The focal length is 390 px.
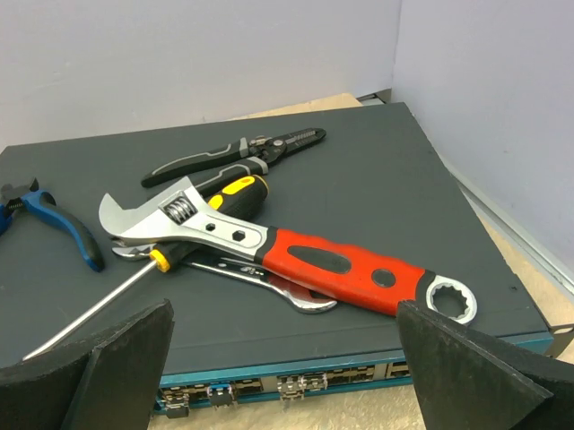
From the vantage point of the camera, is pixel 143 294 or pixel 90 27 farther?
pixel 90 27

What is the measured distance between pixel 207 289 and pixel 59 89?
338 mm

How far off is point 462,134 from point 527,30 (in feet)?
0.441

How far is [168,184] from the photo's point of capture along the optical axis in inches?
13.72

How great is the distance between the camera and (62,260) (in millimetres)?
289

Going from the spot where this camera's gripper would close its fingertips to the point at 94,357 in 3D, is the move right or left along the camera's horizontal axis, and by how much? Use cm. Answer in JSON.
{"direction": "left", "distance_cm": 4.2}

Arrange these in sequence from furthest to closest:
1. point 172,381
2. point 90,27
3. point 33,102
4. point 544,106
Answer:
point 33,102, point 90,27, point 544,106, point 172,381

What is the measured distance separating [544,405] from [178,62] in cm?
48.4

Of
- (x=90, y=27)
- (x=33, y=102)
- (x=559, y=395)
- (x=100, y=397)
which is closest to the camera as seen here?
(x=559, y=395)

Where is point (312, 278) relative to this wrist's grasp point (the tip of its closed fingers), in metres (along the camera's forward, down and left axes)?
(0.090, 0.001, -0.017)

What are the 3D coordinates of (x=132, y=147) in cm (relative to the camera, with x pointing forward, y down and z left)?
(39.9, -6.9, 15.8)

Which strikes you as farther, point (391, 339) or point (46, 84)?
point (46, 84)

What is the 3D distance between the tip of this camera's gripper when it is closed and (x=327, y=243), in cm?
10.7

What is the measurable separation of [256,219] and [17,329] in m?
0.172

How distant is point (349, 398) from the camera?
240 mm

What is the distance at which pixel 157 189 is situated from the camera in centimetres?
34.4

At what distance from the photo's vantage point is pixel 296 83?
20.58 inches

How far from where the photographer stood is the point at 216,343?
0.748 feet

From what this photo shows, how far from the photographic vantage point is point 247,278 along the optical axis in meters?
0.256

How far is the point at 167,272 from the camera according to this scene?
0.878 feet

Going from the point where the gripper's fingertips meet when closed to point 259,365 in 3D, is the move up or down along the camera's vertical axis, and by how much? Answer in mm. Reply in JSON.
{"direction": "down", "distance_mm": 47}

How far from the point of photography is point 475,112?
0.414 metres

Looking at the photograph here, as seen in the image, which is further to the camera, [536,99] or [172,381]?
[536,99]

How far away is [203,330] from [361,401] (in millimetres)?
107

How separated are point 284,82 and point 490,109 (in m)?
0.254

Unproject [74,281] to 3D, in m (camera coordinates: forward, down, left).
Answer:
(0.273, 0.047, 0.149)

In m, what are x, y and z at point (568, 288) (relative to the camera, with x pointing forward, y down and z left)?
(0.308, 0.059, -0.227)
